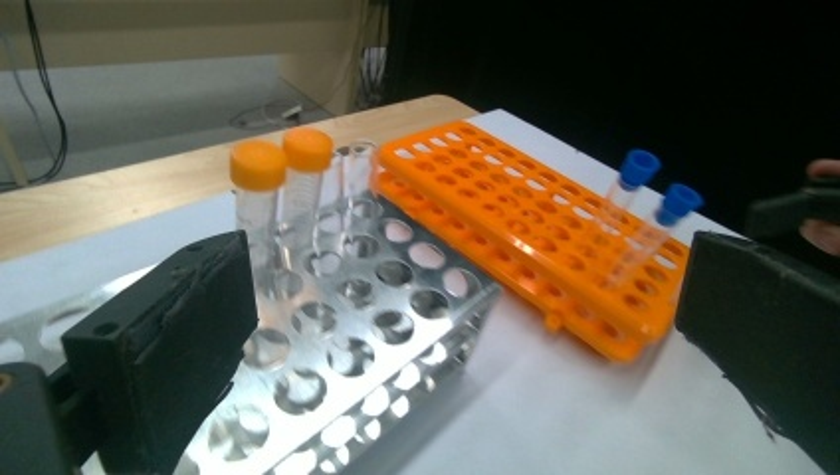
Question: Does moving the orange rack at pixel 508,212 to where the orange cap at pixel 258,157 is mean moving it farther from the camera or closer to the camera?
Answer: Closer

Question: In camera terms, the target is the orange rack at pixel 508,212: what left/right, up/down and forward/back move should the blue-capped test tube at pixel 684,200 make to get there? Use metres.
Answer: 0.072 m left / 0.001 m down / 0.095 m forward

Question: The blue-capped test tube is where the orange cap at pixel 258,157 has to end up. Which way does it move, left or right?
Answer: Right

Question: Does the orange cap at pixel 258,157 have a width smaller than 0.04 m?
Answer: Yes

